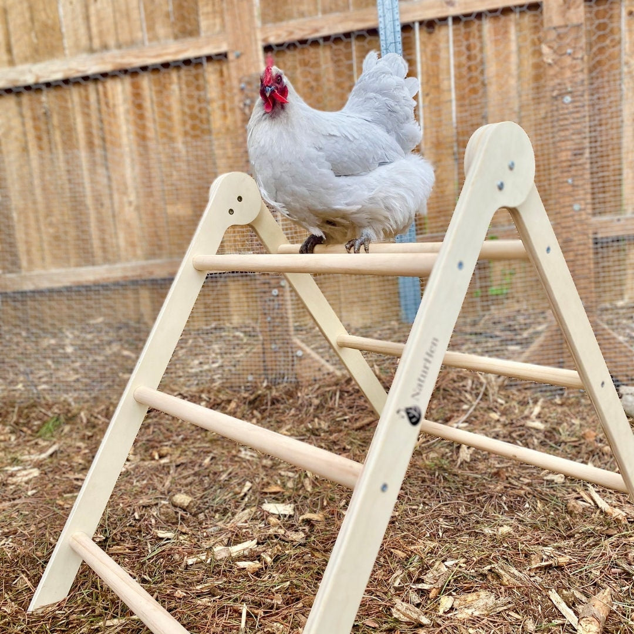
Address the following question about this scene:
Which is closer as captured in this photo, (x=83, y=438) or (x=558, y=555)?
(x=558, y=555)

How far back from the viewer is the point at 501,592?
3.52 feet

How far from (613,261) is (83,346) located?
2454 millimetres

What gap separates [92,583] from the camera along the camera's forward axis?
1.17 m

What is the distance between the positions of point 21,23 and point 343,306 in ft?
6.38

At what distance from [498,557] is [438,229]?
1409 mm

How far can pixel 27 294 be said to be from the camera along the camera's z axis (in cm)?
262

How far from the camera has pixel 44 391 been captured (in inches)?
92.7

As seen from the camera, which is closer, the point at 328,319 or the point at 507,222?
the point at 328,319

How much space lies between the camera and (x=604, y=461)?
1.57 meters

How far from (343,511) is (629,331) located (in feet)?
4.83

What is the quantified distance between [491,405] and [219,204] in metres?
1.26

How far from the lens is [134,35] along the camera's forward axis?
2357 mm

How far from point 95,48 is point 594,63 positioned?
2.10m

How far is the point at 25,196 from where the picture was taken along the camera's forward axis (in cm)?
255

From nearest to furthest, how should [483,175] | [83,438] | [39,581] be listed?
[483,175] < [39,581] < [83,438]

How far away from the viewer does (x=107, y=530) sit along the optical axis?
1.36 m

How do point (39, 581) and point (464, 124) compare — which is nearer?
point (39, 581)

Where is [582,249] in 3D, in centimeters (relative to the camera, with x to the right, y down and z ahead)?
(101, -26, 204)

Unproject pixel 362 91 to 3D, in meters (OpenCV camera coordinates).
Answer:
(0.12, -0.62, 1.47)

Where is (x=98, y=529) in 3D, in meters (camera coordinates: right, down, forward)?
(-0.55, 0.54, 1.35)

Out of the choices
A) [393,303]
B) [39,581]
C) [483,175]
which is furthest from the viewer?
[393,303]

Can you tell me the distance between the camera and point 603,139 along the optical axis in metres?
2.06
